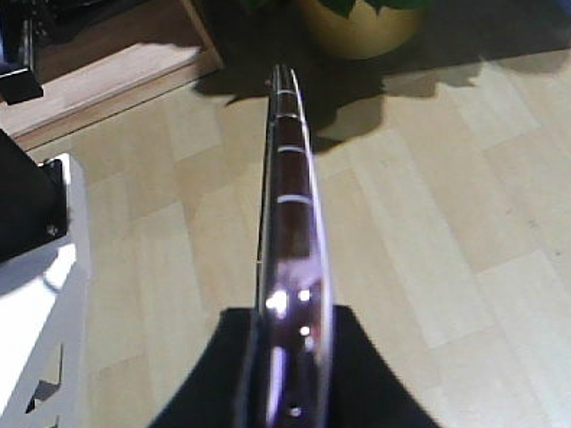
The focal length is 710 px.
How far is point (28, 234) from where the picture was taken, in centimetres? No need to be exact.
It's 54 centimetres away.
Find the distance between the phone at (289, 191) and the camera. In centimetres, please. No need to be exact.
Looks like 13 centimetres.
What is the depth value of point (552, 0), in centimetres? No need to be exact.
Roughly 157 centimetres from the viewpoint.
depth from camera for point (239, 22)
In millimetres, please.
I'd say 1885 millimetres.
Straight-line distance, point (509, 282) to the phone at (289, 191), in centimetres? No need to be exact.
Looks like 118 centimetres.
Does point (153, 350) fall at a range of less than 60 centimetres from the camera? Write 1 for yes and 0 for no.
0
